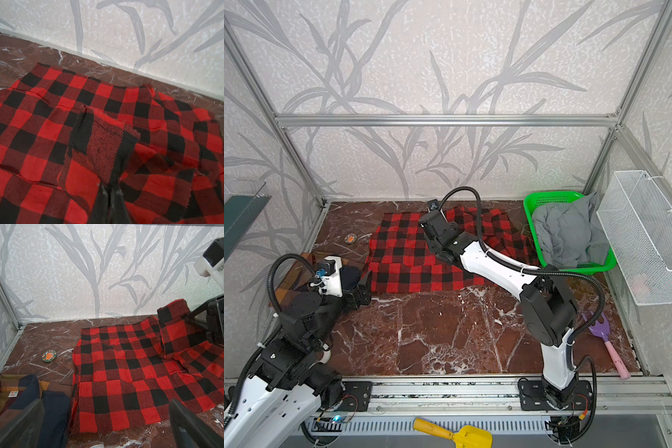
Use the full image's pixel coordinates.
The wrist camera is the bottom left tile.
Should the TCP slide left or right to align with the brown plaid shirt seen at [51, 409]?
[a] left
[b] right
a
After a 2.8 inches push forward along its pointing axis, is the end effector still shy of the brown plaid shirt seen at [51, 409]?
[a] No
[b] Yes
b
